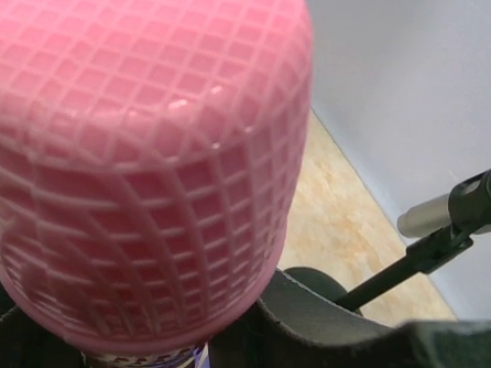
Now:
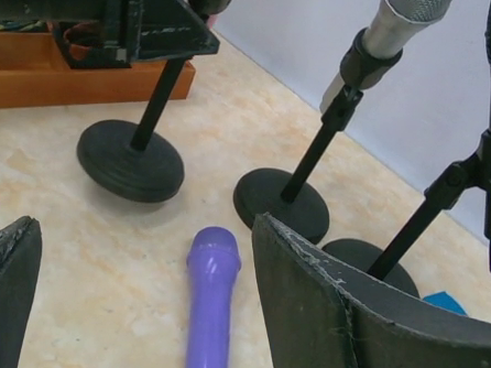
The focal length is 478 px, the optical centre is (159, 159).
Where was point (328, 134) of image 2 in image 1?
[409, 270]
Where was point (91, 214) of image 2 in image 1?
hidden
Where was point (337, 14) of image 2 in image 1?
[436, 106]
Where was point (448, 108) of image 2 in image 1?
out of view
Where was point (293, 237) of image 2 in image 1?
on the gripper
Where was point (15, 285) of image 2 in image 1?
on the gripper
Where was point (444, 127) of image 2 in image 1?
out of view
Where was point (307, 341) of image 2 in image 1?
on the gripper
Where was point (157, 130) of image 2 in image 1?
hidden
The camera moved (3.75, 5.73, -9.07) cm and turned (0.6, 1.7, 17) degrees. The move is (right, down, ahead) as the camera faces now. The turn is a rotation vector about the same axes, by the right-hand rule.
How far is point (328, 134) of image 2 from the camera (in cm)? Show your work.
Match in image 1: (409, 270)
Lens distortion: small
Corrected for the turn = (409, 270) rotated by (-0.6, -1.7, -17) degrees = (414, 199)
Parallax in x = 414 - 328 = 86 px
Pixels from centre = 414 - 159 = 255 px
Depth = (focal length * move right - pixels from centre * move ahead) / parallax = (478 * 3.75 - 255 * (-9.07)) / 86 = (1792.5 - (-2312.85)) / 86 = 4105.35 / 86 = 47.7 cm
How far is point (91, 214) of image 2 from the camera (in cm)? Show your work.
Match in image 1: hidden, so can't triangulate
Depth ≈ 47.6 cm
